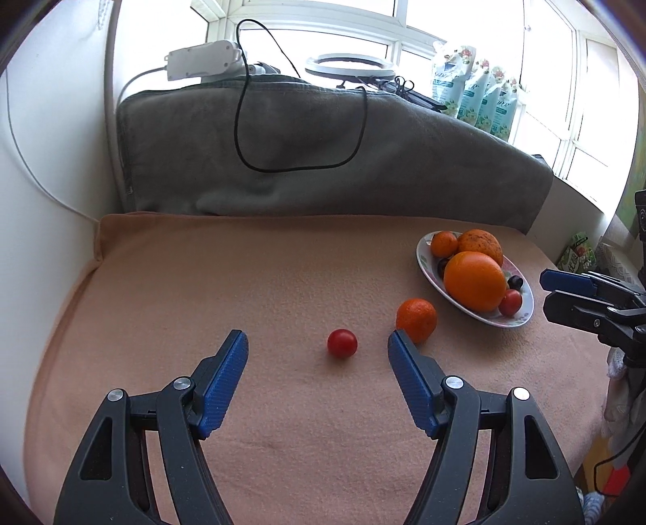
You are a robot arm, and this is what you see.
- Which way, right or left, should the plate located at x=427, y=261 be shifted to be centred horizontally in the image?
- Left.
- To reach where the cherry tomato located at x=342, y=341 sits, must the plate located at x=427, y=261 move closer to the camera or farther from the camera?
- Closer.
- If the cherry tomato located at x=342, y=341 is your reference, is the plate located at x=427, y=261 up or down in this image?
- Up.
- Would the cherry tomato located at x=342, y=341 turn out too wide for fingers spreading to 60 mm? Return a boolean.
- False
